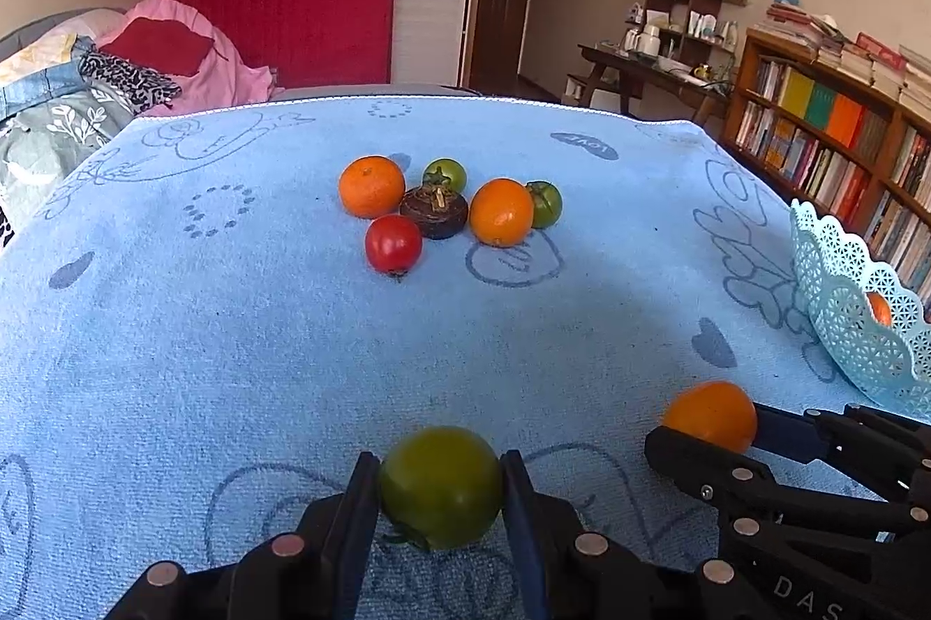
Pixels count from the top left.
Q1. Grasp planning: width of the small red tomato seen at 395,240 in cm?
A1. 2.9 centimeters.

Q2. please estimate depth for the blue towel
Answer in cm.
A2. 16.2 centimeters.

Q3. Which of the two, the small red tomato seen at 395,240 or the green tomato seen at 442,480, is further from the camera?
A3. The small red tomato.

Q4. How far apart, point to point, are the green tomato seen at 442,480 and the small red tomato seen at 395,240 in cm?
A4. 13.2 centimeters.

